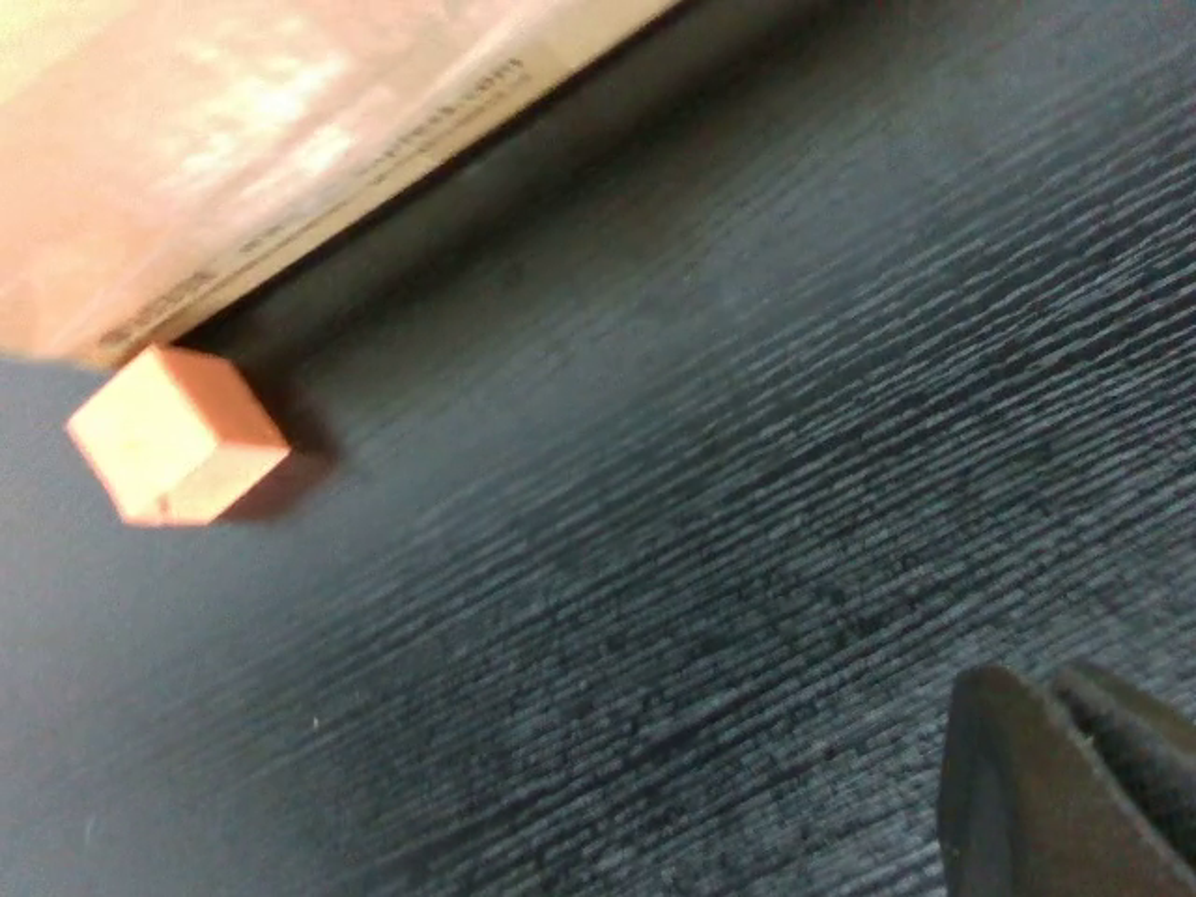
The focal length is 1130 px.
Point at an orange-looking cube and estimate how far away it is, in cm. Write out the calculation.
Pixel: (178, 436)
Opposite edges: (105, 491), (246, 385)
Size in pixels = √((246 − 105)² + (491 − 385)²) = 176 px
Actual size ≈ 5.0 cm
Distance = focal length × actual size ÷ size in pixels = 1130 × 5.0 ÷ 176 = 32.1 cm
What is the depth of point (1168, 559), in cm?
26.6
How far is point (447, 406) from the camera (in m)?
0.32
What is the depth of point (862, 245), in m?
0.29
